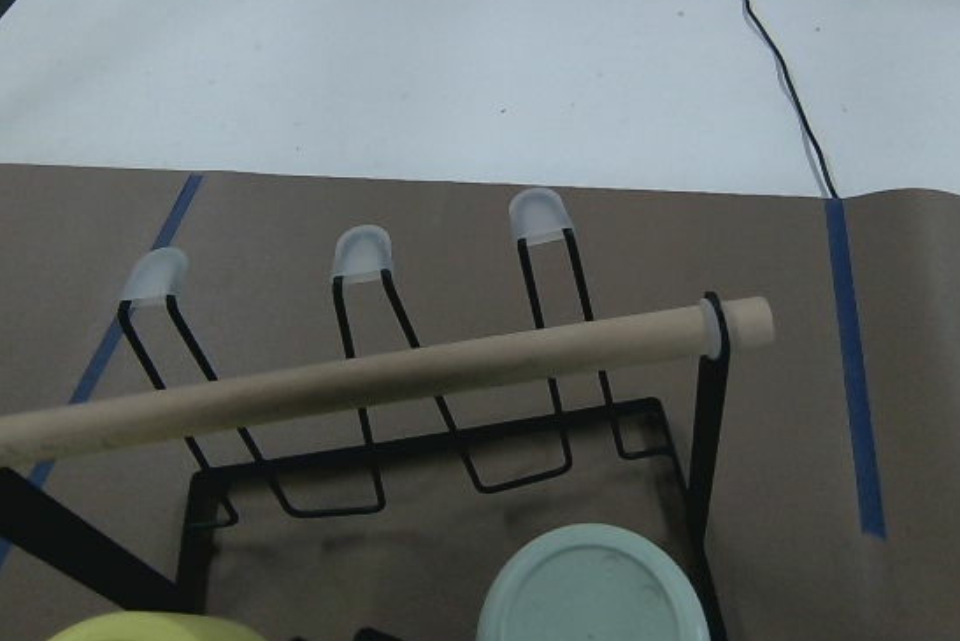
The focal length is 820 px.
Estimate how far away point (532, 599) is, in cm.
20.8
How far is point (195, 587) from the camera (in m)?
0.364
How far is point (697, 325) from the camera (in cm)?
22.4
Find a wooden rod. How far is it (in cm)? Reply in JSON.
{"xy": [650, 338], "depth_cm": 22.4}
